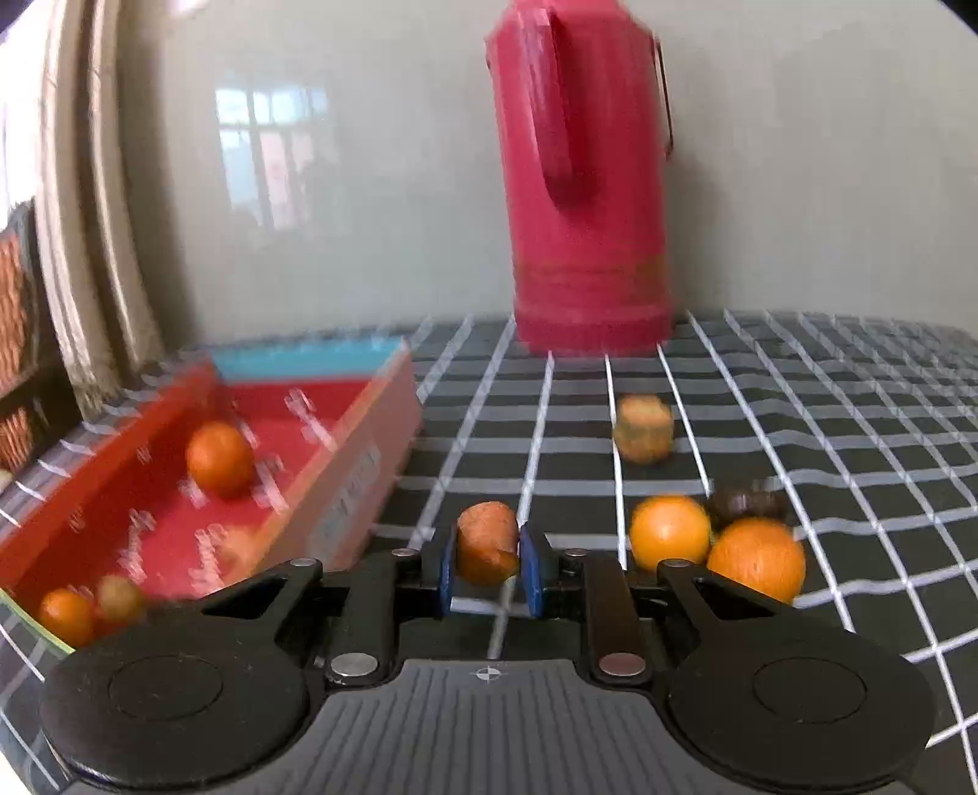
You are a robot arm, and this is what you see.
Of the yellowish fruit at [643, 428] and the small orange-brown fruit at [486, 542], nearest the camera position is the small orange-brown fruit.
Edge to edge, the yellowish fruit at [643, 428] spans 1.3 inches.
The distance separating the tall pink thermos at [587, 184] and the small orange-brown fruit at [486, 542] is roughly 10.9 inches.
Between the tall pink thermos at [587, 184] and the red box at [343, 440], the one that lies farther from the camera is the tall pink thermos.
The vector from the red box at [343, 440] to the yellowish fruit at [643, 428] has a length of 5.9 inches.
